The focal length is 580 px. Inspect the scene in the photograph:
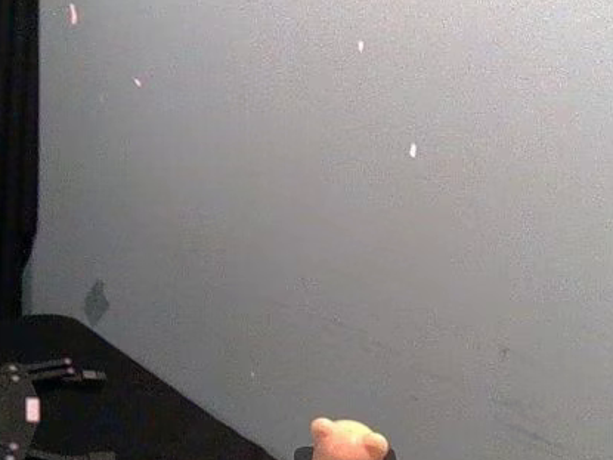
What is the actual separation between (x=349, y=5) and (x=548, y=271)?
0.306 m

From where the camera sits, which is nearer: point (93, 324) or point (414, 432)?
point (414, 432)

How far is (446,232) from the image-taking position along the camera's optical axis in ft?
1.640

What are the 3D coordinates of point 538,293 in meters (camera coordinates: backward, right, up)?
(-0.450, 0.182, -0.050)

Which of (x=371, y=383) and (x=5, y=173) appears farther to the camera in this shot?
(x=5, y=173)

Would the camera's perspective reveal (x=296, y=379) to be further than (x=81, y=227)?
No

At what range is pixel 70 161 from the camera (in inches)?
35.43

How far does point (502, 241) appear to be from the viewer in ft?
1.534

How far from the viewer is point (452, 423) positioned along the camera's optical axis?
497 millimetres

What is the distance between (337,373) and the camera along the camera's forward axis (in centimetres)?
58.0

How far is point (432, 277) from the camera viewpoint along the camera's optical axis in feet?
1.674

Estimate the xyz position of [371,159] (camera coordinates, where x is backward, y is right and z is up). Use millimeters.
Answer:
(-549, 61, 65)

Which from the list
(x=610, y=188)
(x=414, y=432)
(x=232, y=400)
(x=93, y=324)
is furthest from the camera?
(x=93, y=324)

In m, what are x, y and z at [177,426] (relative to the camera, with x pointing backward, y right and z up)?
(-0.658, -0.149, -0.227)

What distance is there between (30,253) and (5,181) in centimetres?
13.2

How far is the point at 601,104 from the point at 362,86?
8.38 inches

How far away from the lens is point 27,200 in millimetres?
962

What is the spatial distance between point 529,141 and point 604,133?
0.054 meters

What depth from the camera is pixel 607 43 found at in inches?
16.41

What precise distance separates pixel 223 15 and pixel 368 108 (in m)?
0.232

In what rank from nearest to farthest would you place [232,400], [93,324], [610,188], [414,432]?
[610,188]
[414,432]
[232,400]
[93,324]

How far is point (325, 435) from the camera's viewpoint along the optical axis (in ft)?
0.453

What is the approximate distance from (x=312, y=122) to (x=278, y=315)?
8.17 inches
